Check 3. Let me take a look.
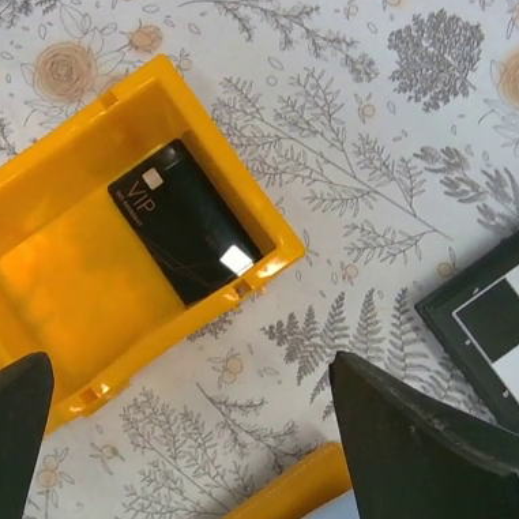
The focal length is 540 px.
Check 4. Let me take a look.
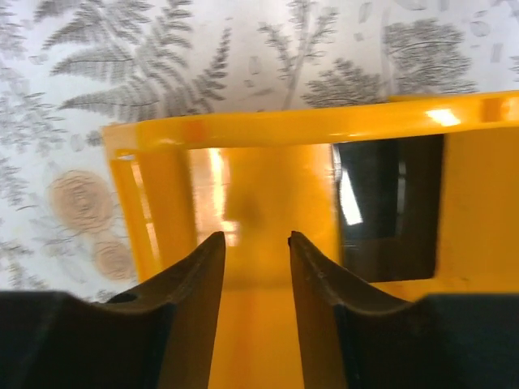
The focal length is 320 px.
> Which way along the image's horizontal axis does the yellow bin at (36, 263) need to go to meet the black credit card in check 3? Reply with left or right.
Right.
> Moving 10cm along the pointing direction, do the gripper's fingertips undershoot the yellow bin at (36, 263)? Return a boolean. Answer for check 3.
True
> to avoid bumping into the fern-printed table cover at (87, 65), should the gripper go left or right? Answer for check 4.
Right.
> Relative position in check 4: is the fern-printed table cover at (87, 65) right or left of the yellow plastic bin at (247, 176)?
Left.
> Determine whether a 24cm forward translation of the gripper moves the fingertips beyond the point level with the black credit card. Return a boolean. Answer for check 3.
True
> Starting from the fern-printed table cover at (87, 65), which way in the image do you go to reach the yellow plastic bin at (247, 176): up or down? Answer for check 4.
Down.
